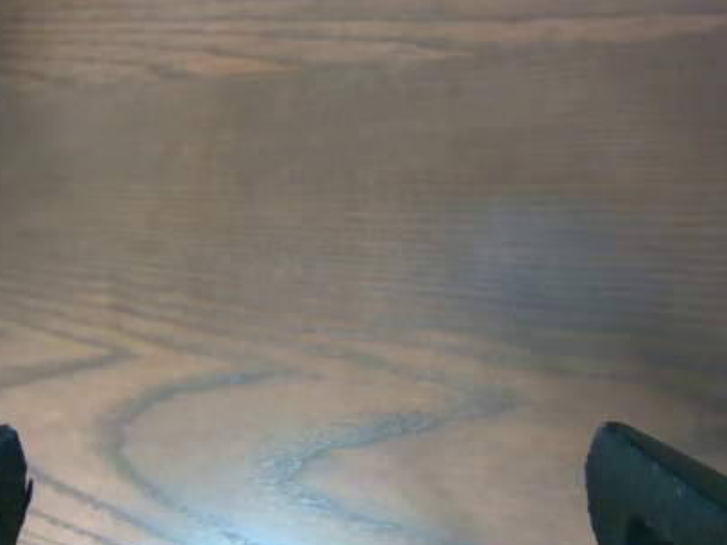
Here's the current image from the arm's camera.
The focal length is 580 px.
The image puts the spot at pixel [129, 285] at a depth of 12.4 in.
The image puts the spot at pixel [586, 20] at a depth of 12.1 in.
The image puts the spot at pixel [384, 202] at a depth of 11.7 in.
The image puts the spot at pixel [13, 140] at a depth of 14.9 in.
